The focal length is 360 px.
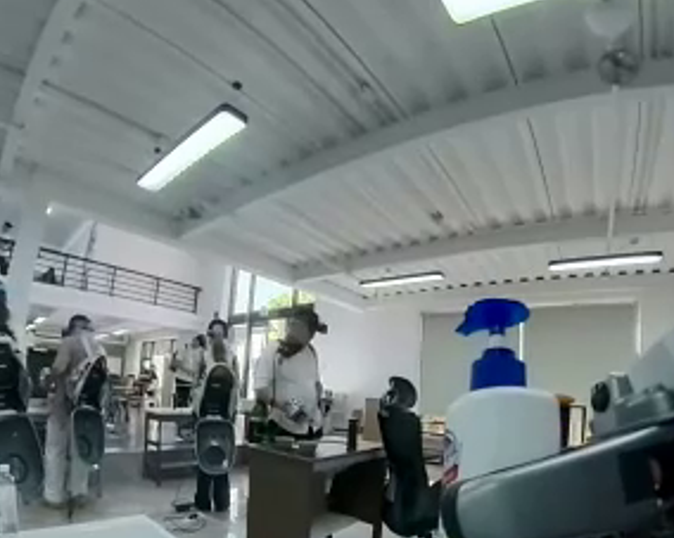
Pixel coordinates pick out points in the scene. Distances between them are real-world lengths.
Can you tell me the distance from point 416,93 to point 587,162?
4.741ft

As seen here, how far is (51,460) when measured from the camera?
6.943ft

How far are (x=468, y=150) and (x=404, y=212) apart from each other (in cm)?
107.5

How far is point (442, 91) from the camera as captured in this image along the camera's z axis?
214.3 cm

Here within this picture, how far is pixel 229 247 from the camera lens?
4425 millimetres

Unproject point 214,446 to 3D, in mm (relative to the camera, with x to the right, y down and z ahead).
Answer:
(-1040, 1416, 2620)

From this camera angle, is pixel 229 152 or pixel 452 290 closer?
pixel 229 152

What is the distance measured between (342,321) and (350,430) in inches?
149.18

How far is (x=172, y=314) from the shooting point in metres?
6.26

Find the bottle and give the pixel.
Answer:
[511, 415]

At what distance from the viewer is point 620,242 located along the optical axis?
3412mm

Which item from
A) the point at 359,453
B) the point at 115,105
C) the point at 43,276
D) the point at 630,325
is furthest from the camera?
the point at 43,276

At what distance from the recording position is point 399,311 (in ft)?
17.13

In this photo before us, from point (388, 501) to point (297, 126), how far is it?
250.6 cm

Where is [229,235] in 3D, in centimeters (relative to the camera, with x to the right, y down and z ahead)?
(-128.6, -42.4, 435.0)

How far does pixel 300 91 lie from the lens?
225.7cm

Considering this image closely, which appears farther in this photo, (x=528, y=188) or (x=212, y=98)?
(x=528, y=188)

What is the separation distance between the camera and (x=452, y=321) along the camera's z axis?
482.1cm
